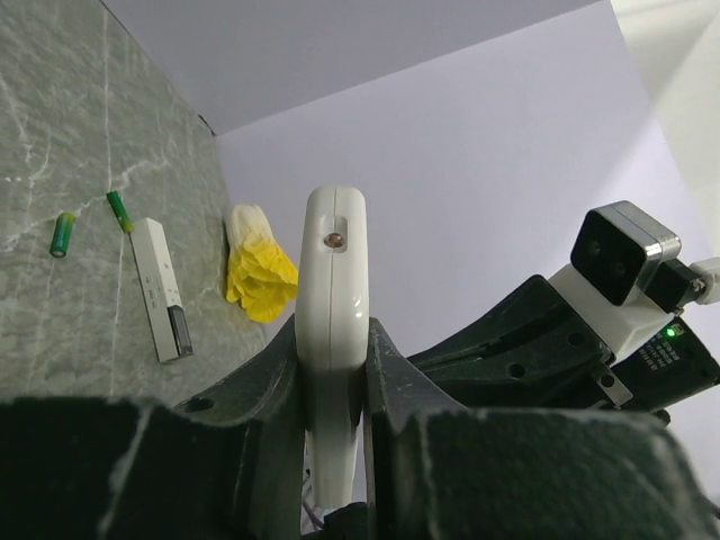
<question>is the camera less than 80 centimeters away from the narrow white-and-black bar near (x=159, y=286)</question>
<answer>Yes.</answer>
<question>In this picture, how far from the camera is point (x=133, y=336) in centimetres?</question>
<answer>41.0 centimeters.</answer>
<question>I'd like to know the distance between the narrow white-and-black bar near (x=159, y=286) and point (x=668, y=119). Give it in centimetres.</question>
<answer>105.3 centimeters.</answer>
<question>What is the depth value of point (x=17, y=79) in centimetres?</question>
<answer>37.0 centimeters.</answer>
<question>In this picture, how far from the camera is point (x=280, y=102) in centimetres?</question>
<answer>92.0 centimeters.</answer>
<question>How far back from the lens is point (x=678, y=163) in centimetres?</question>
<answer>91.8 centimeters.</answer>
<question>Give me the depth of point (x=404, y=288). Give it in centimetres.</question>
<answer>84.8 centimeters.</answer>
